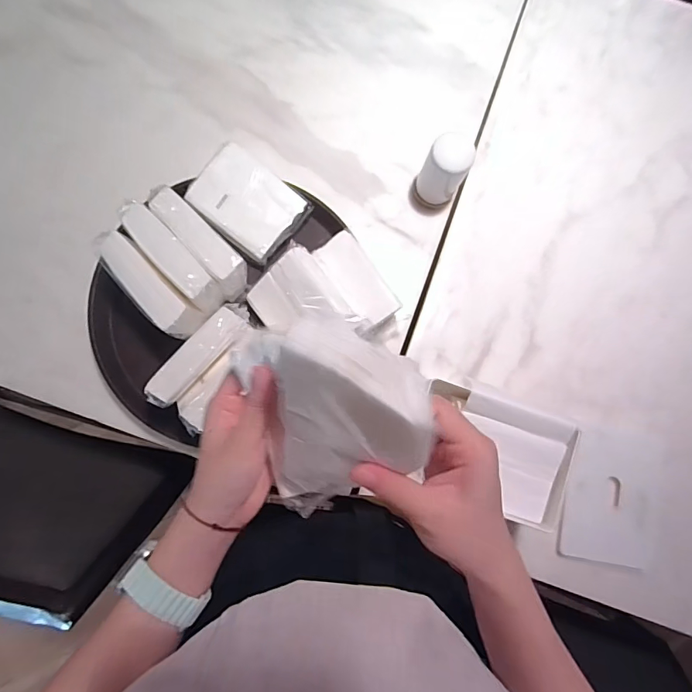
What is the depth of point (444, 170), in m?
0.525
